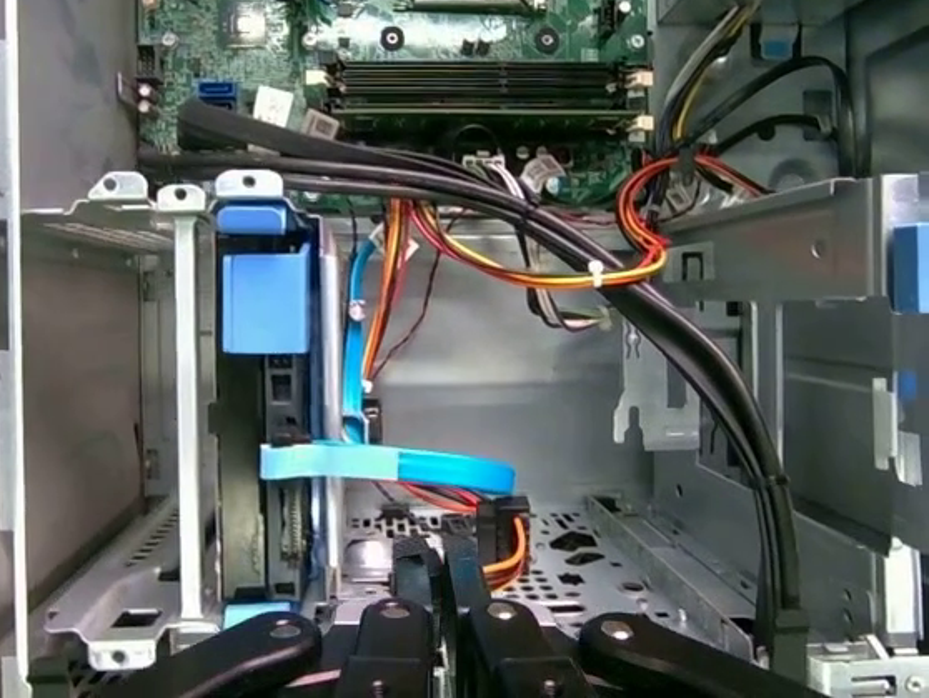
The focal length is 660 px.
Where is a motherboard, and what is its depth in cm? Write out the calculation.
Location: (457, 30)
Endpoints: (139, 52), (650, 52)
Size in pixels = 650 − 139 = 511 px
True size ≈ 24.1 cm
Distance = focal length × true size / size in pixels = 660 × 24.1 / 511 = 31.1 cm
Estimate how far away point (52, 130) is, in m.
0.221
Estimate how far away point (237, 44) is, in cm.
30.9
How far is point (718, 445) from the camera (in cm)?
29.9
